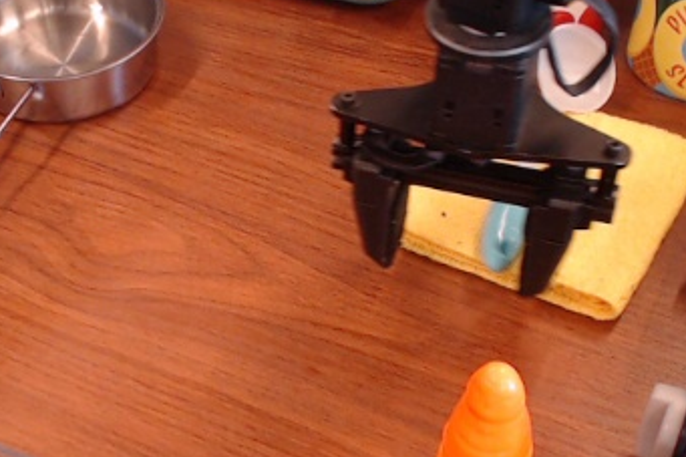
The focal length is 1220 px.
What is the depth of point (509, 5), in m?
0.366
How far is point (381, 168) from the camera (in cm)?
43.0
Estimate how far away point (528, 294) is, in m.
0.447
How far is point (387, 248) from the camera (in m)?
0.455
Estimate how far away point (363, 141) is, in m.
0.433
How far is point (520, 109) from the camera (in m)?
0.402
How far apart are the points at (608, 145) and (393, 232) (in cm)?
8.9
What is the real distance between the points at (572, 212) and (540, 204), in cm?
1.1
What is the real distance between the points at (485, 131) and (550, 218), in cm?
3.9
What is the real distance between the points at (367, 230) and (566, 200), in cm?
7.5
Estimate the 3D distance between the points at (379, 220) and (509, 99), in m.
0.074
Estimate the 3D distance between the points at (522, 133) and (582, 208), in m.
0.034
